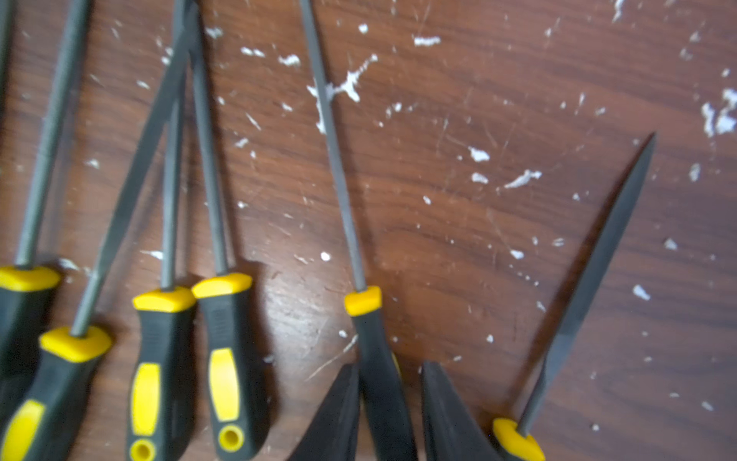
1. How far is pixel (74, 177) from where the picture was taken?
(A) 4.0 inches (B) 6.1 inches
A
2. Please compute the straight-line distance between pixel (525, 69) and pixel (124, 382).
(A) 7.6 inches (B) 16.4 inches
A
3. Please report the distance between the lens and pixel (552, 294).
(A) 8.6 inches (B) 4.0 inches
B
